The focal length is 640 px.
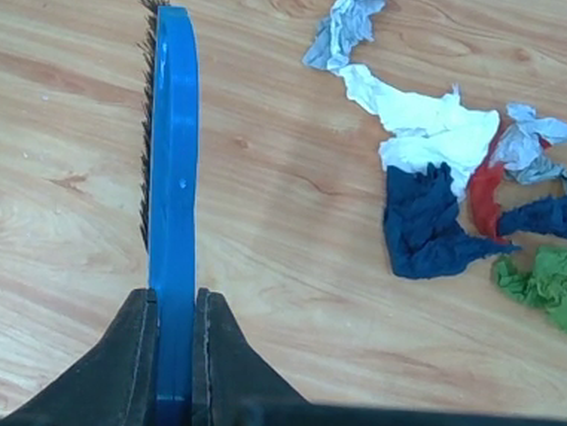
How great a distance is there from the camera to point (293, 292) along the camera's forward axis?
15.64 inches

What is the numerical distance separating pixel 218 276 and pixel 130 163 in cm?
9.3

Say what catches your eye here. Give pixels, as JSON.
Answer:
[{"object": "blue brush", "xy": [174, 179]}]

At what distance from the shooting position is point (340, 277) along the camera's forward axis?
40.1 centimetres

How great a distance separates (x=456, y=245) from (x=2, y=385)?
28.8cm

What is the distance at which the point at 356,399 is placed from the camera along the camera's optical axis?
391mm

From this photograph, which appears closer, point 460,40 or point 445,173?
point 445,173

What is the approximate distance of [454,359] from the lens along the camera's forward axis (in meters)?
0.40

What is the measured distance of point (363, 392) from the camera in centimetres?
39.2

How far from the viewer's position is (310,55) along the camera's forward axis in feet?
1.35

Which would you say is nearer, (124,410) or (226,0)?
(124,410)

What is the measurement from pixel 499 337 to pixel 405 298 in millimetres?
58

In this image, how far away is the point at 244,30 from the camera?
421 millimetres

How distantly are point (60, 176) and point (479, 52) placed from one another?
0.909 feet

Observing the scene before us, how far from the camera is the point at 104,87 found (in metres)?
0.41

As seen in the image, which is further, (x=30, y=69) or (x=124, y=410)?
(x=30, y=69)

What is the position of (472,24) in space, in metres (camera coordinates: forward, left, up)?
(0.432, -0.116, 0.118)

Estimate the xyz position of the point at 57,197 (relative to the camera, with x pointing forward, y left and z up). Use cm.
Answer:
(39.5, 14.6, 1.0)
